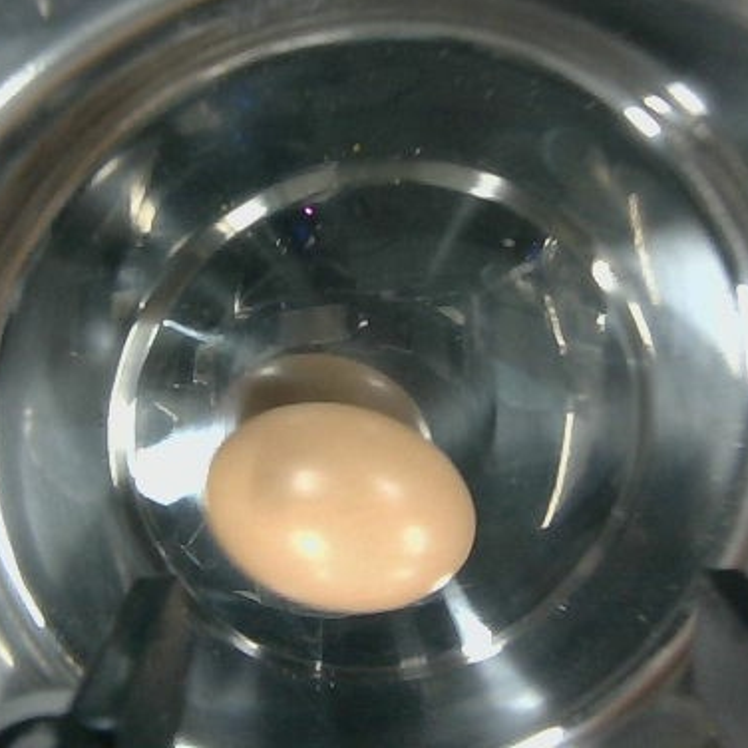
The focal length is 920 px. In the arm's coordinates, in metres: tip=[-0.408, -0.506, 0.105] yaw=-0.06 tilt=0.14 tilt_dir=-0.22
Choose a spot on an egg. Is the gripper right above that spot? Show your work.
Egg: pixel (337, 508)
Going straight down, the gripper lands at: (402, 531)
Error right in the picture: about -0.013 m
Error up in the picture: about 0.006 m
Picture right, in the arm's axes = (cos(yaw), sin(yaw)) = (cos(-0.06), sin(-0.06)) = (0.998, -0.060)
Picture up, in the arm's axes = (-sin(yaw), cos(yaw)) = (0.060, 0.998)
Move = error right * picture right + error up * picture up = -0.013 * (0.998, -0.060) + 0.006 * (0.060, 0.998) = (-0.013, 0.007) m
New position = tip + move = (-0.408, -0.506) + (-0.013, 0.007) = (-0.421, -0.499) m
Length of the move = sqrt((-0.013)^2 + 0.007^2) = 0.015 m
Lined up (within 0.02 m)? 0.015 < 0.02, so yes
